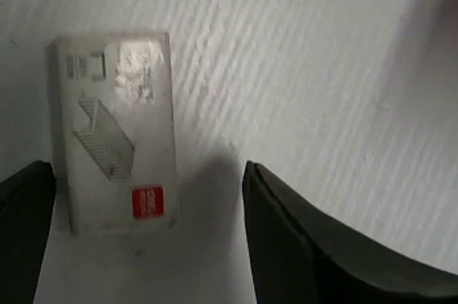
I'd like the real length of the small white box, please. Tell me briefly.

Around 5.3 centimetres long.

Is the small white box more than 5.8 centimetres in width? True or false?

false

